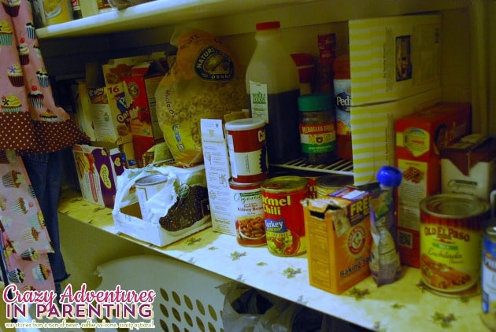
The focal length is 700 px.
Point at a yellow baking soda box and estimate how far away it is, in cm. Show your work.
Position in the image: (338, 238)
Edges: (334, 293), (342, 187)
Size in pixels = sqrt((342 - 334)^2 + (293 - 187)^2) = 106 px
Physical size: about 14.0 cm
Depth = focal length * physical size / size in pixels = 700 * 14.0 / 106 = 92.5 cm
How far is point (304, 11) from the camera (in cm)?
116.5
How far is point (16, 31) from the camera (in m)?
1.266
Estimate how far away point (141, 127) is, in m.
1.339
